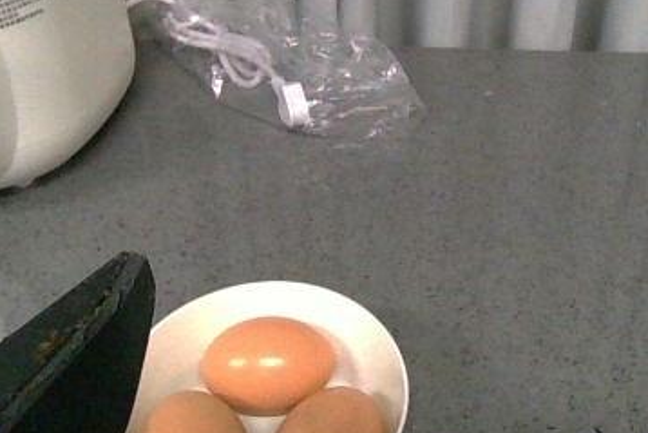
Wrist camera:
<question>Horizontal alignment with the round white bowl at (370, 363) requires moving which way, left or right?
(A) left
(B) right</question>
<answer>A</answer>
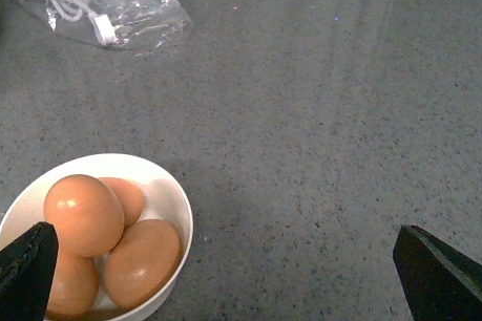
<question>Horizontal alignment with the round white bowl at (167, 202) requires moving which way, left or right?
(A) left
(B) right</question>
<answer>A</answer>
